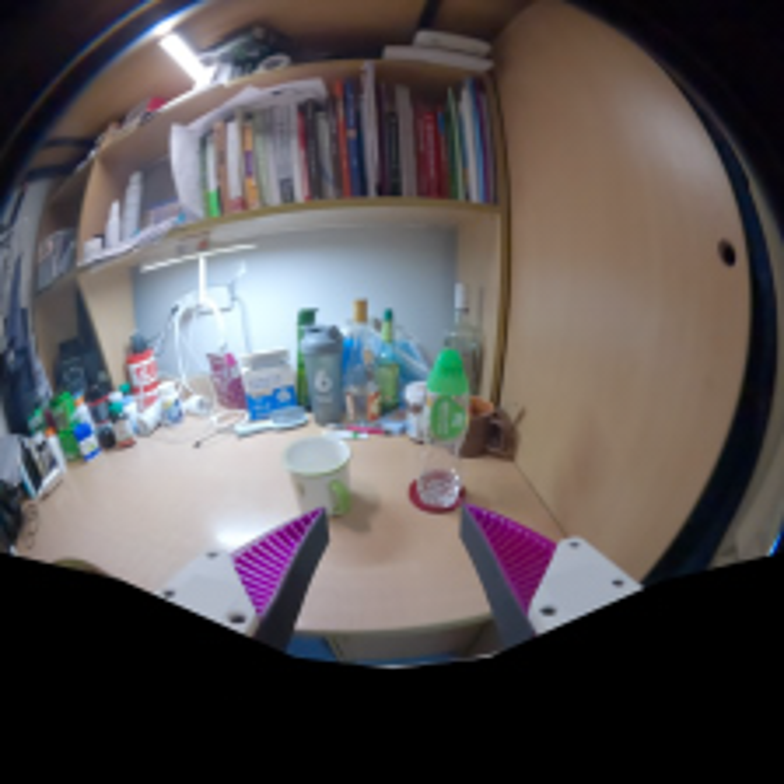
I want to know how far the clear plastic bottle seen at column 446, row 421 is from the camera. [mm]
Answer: 369 millimeters.
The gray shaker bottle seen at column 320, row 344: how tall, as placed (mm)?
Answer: 209 millimeters.
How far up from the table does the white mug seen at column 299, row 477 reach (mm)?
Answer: 90 millimeters.
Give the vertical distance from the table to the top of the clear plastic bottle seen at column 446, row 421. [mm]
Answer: 233 millimeters.
